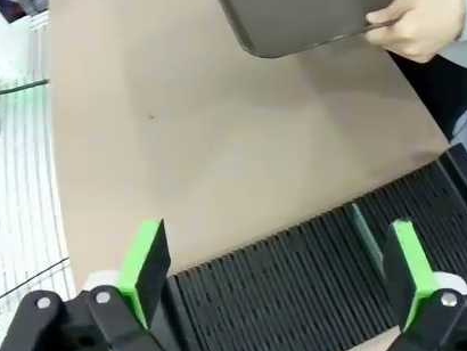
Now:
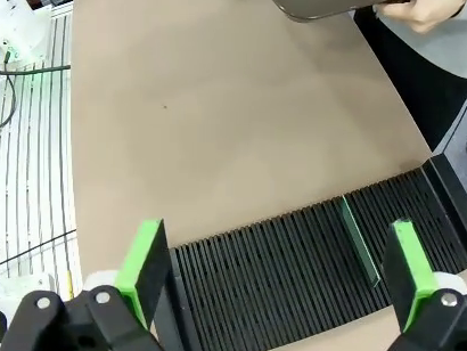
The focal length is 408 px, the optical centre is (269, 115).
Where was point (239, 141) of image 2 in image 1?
[234, 148]
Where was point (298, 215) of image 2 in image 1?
[306, 227]
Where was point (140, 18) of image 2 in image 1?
[118, 21]
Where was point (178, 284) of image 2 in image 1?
[181, 314]
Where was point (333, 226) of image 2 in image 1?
[344, 234]
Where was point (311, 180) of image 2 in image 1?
[317, 185]
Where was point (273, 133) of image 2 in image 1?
[271, 136]
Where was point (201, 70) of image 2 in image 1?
[186, 71]
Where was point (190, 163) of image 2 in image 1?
[183, 177]
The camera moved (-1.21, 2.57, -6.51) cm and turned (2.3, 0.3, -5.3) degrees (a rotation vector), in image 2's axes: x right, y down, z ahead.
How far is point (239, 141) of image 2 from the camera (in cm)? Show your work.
In image 1: (234, 148)
Lens distortion: small
Corrected for the turn = (234, 148) rotated by (-2.3, -0.3, 5.3) degrees = (228, 161)
Parallax in y = 161 - 141 = 20 px
Pixels from centre = 161 - 115 = 46 px
Depth = (focal length * move down - pixels from centre * move ahead) / parallax = (408 * 2.57 - 46 * (-6.51)) / 20 = (1048.56 - (-299.46)) / 20 = 1348.02 / 20 = 67.4 cm
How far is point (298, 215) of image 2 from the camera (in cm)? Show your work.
In image 1: (306, 227)
Lens distortion: small
Corrected for the turn = (306, 227) rotated by (-2.3, -0.3, 5.3) degrees = (293, 248)
Parallax in y = 248 - 215 = 33 px
Pixels from centre = 248 - 115 = 133 px
Depth = (focal length * move down - pixels from centre * move ahead) / parallax = (408 * 2.57 - 133 * (-6.51)) / 33 = (1048.56 - (-865.83)) / 33 = 1914.39 / 33 = 58.0 cm
